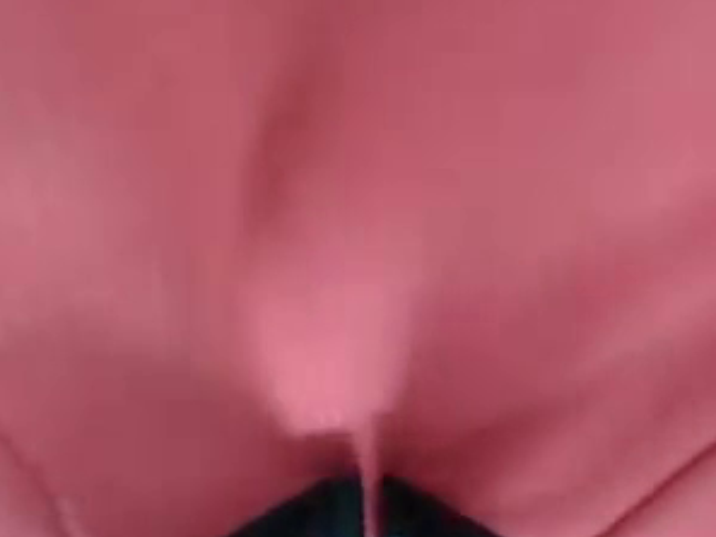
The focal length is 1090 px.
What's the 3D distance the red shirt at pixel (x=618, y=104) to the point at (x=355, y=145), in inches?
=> 1.0 inches
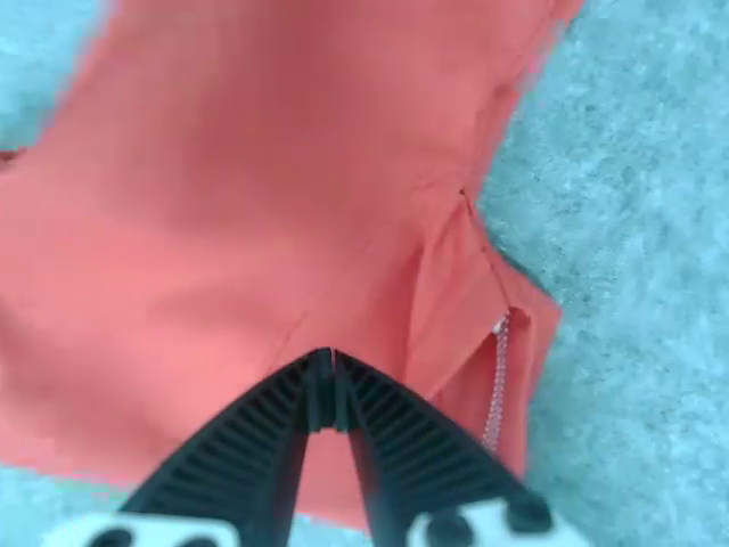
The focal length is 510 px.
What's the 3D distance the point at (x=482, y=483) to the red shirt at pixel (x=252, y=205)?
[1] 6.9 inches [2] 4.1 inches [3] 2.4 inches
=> 2
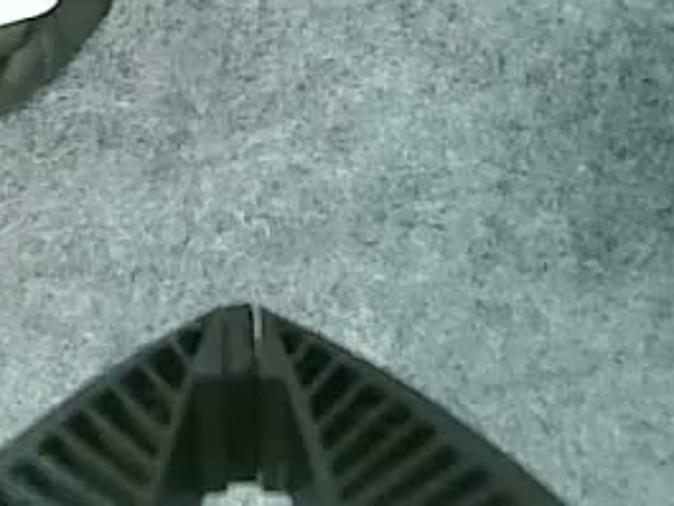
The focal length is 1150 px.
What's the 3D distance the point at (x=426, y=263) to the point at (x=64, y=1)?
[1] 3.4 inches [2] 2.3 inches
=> 1
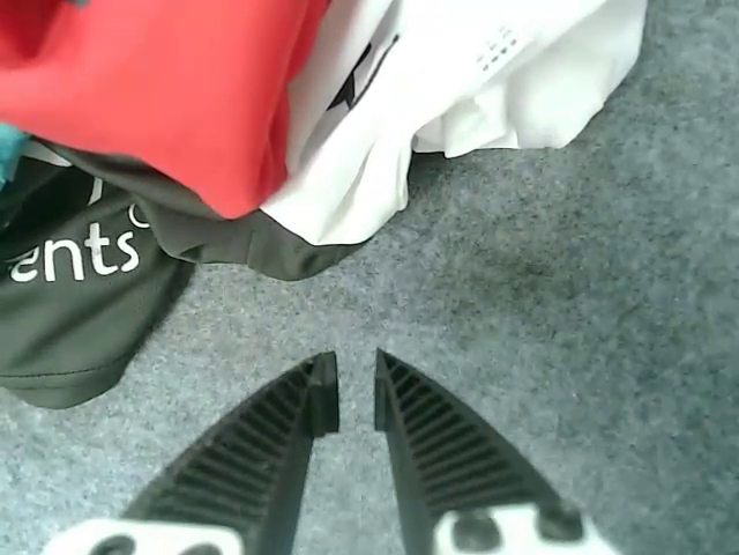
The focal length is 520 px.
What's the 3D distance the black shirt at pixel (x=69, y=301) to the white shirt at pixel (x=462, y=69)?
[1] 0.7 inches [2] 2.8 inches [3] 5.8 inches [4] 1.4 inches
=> 3
